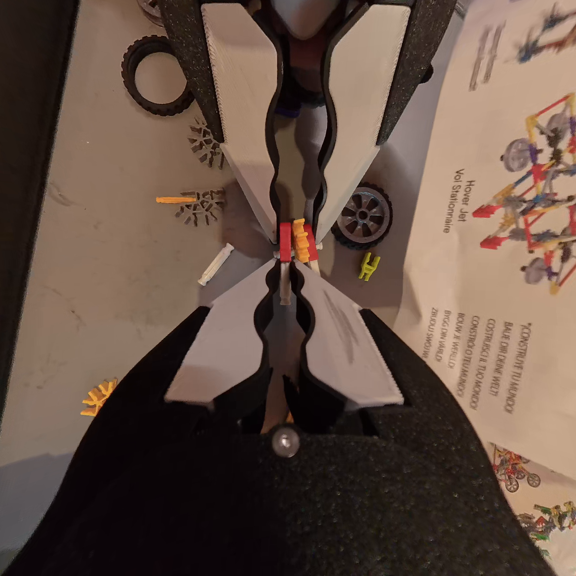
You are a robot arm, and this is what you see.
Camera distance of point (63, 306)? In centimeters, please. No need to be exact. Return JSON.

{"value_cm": 16}

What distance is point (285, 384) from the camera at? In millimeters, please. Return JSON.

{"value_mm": 176}

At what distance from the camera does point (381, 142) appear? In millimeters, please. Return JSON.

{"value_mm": 104}

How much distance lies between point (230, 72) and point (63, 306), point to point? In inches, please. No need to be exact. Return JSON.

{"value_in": 7}

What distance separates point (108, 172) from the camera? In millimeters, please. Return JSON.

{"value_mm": 159}

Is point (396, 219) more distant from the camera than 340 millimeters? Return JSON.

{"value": false}

